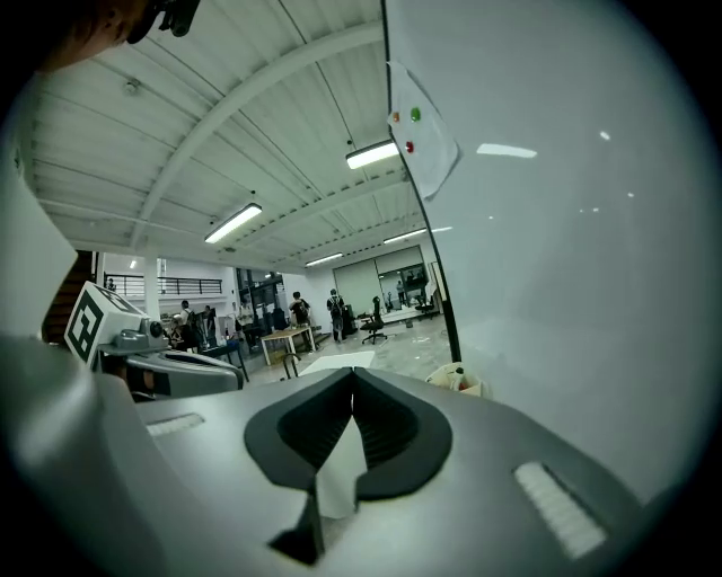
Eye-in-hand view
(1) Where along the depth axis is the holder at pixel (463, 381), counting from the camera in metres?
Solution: 0.37 m
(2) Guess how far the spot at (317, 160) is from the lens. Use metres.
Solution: 1.78 m
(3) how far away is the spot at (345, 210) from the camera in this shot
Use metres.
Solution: 3.12 m
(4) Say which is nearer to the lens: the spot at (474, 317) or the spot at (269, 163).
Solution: The spot at (474, 317)
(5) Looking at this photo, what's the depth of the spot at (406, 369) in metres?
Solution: 2.42 m
